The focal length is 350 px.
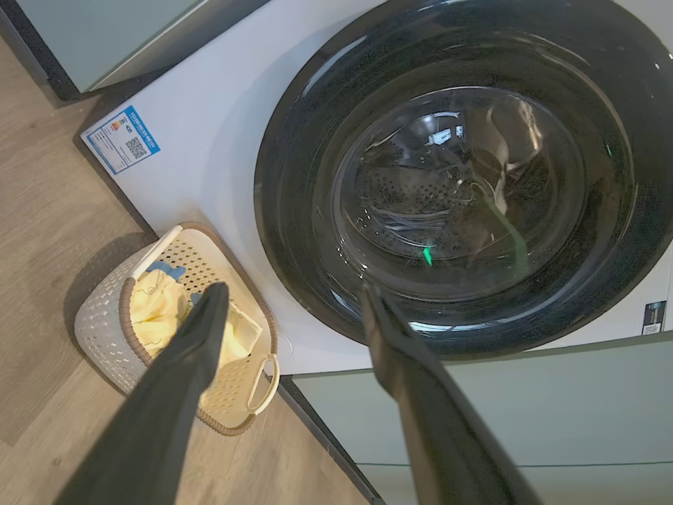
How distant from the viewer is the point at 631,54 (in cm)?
31.9

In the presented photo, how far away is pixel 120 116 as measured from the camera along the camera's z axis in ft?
1.459

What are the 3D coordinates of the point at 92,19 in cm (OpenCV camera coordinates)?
(-29.5, -28.5, 36.9)

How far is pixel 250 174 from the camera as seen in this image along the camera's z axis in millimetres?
464

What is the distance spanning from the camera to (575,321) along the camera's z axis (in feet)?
1.586

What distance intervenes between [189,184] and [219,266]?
0.481ft

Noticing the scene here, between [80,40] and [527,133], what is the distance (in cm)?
55.3

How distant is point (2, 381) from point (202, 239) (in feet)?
0.986

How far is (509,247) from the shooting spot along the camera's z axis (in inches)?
19.47

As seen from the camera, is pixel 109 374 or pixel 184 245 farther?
pixel 184 245

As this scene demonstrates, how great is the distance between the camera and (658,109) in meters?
0.345

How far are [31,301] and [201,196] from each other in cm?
26.0

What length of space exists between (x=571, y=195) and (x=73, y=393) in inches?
26.42

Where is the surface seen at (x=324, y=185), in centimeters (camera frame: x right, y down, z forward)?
(-1.7, -8.7, 45.1)

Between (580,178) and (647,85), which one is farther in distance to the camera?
(580,178)

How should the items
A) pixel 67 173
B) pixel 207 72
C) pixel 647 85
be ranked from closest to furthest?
pixel 647 85, pixel 207 72, pixel 67 173

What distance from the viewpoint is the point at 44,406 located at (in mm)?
378

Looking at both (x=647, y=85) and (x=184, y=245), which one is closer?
(x=647, y=85)

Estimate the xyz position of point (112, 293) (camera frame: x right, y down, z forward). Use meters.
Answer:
(-0.268, 0.050, 0.385)

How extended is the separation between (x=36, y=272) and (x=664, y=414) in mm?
1007

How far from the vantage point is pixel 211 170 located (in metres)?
0.470

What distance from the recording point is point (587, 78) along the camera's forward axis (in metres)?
0.340

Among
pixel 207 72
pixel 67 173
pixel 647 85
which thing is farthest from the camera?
pixel 67 173
